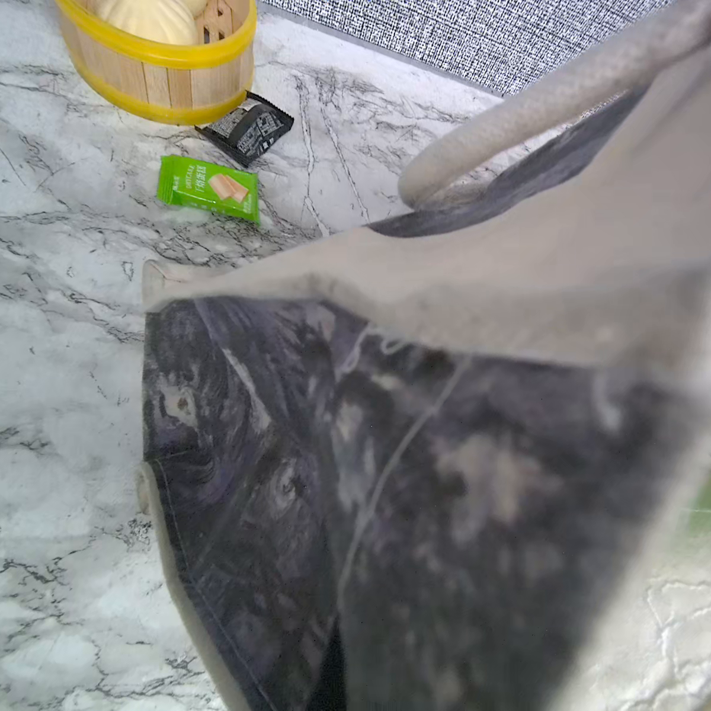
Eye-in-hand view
Could you tell me the width of the green packet near (196, 183)? I need it in centimetres.
Answer: approx. 4.0 centimetres
